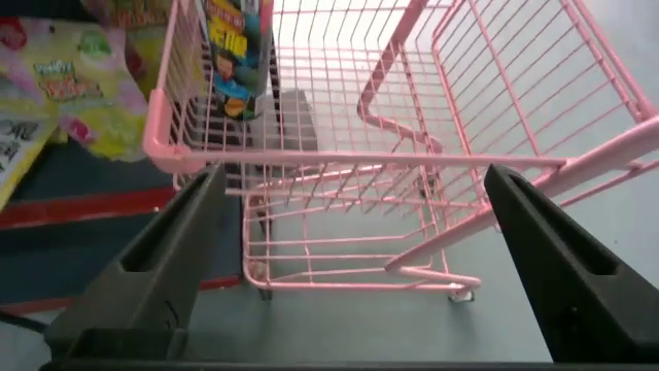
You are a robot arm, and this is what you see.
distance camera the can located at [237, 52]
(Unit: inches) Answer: Roughly 14.3 in from the viewpoint.
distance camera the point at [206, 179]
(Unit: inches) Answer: Roughly 4.3 in from the viewpoint.
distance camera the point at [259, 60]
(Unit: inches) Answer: Roughly 14.8 in from the viewpoint.
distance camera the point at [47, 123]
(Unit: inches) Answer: Roughly 21.0 in from the viewpoint.
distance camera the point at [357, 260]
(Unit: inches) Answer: Roughly 39.5 in from the viewpoint.
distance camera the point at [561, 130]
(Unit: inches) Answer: Roughly 52.3 in from the viewpoint.
